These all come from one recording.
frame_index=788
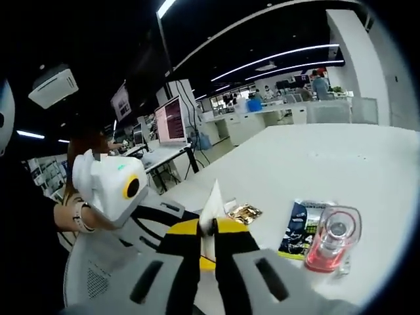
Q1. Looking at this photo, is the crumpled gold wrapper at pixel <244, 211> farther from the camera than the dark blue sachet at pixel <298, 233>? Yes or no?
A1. Yes

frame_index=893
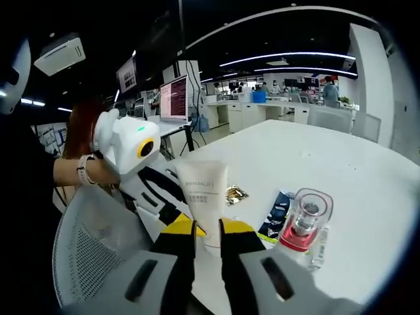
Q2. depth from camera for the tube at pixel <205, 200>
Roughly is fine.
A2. 0.15 m

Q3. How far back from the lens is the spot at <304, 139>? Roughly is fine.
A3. 0.61 m

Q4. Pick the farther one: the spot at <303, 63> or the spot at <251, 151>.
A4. The spot at <303, 63>

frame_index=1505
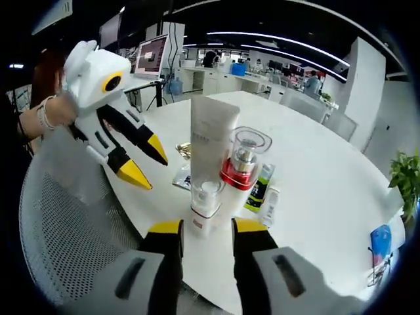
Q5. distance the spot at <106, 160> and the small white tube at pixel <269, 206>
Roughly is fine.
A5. 0.25 m

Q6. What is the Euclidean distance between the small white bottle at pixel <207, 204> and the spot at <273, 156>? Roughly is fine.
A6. 0.32 m

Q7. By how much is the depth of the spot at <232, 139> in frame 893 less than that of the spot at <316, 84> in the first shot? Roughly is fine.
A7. 1.71 m

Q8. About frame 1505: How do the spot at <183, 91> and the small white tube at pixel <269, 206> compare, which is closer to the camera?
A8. The small white tube at pixel <269, 206>

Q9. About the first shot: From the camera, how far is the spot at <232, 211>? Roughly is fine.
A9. 0.34 m

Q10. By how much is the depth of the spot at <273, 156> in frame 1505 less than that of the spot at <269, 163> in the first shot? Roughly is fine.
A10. 0.13 m

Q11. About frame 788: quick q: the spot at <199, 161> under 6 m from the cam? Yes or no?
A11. Yes

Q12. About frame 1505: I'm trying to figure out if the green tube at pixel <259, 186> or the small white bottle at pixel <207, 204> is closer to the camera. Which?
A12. The small white bottle

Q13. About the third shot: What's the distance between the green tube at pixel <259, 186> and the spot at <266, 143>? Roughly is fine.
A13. 0.19 m

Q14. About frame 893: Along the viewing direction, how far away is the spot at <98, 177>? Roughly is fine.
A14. 0.17 m

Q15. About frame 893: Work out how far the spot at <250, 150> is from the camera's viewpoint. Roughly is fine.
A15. 0.58 m

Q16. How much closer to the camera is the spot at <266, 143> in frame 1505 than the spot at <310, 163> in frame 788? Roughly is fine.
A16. 0.28 m

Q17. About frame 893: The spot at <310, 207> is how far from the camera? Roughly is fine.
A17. 0.09 m

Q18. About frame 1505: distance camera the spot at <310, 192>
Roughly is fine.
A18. 0.28 m

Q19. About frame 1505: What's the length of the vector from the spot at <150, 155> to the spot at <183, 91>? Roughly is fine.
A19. 3.82 m

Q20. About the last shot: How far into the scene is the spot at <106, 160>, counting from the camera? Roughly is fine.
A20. 0.13 m

